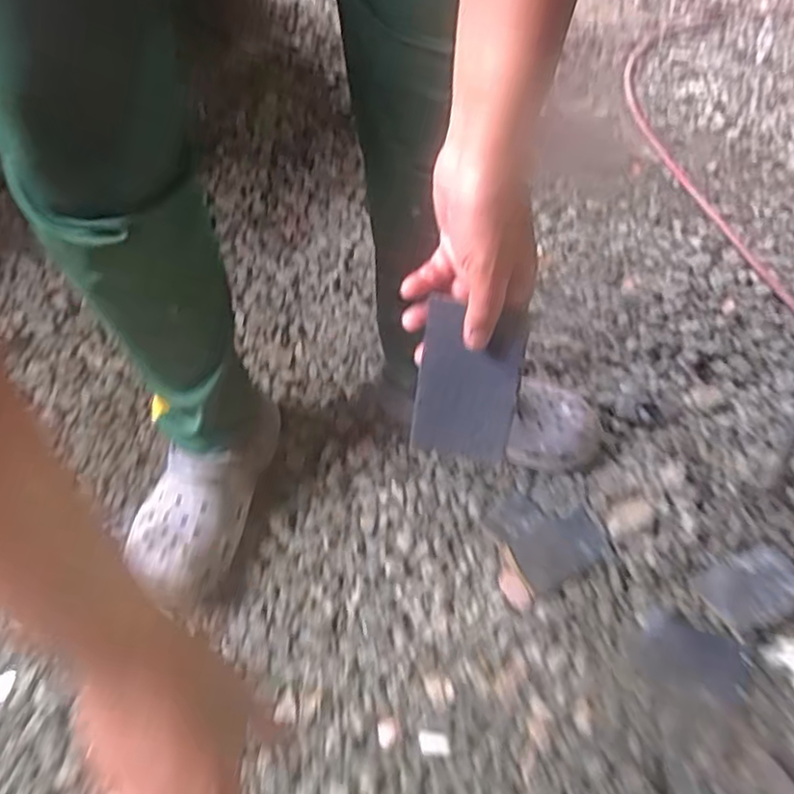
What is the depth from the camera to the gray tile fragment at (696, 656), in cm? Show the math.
Edge pixels: (631, 640), (746, 685)
Real size across the line of sight ≈ 13.2 cm
Size in pixels = √((746 - 631)² + (685 - 640)²) = 123 px
Focal length ≈ 670 px
Depth = focal length · real size / size in pixels = 670 · 13.2 / 123 = 71.9 cm
